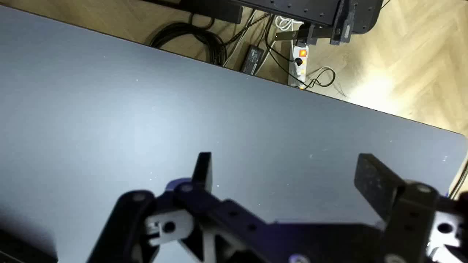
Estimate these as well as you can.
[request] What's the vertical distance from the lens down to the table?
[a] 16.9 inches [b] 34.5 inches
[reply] a
